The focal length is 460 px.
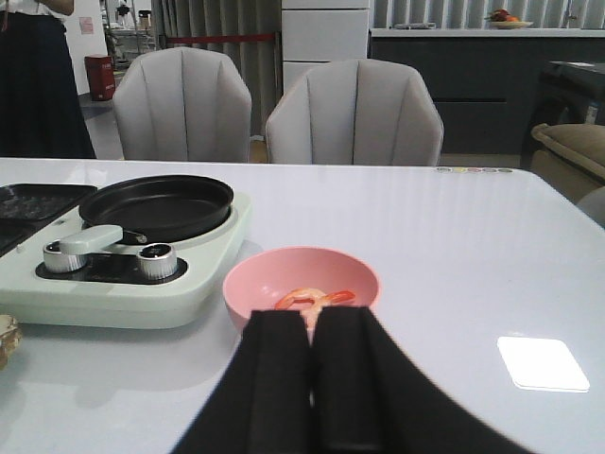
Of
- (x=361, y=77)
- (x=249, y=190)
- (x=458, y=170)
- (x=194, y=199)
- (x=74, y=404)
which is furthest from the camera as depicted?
(x=361, y=77)

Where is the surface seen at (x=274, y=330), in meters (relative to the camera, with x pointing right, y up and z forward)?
(-0.006, -0.025, 0.102)

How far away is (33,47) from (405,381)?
2403mm

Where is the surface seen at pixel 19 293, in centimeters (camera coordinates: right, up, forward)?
(-23.0, -6.4, 38.5)

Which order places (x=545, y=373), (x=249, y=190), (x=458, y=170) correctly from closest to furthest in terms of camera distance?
1. (x=545, y=373)
2. (x=249, y=190)
3. (x=458, y=170)

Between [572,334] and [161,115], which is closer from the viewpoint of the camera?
[572,334]

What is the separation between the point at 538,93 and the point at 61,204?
6.890 feet

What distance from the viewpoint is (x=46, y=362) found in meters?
0.388

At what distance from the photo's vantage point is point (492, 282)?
51.2 centimetres

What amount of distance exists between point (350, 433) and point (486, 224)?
0.629 m

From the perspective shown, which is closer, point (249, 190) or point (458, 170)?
point (249, 190)

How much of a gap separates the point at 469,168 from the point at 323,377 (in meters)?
0.854

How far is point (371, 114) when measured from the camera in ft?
4.342

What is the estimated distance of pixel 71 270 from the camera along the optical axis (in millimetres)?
406

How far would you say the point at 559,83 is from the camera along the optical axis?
1.927 meters

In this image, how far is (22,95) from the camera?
207.9 cm

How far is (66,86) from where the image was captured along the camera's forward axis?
2183 millimetres

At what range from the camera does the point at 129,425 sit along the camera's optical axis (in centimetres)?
33.1

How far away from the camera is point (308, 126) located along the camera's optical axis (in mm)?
1329

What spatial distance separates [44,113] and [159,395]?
7.105 feet

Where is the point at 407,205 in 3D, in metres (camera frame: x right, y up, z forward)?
(0.166, 0.016, 0.715)

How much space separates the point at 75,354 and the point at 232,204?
8.97 inches

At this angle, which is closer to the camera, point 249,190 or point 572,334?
point 572,334
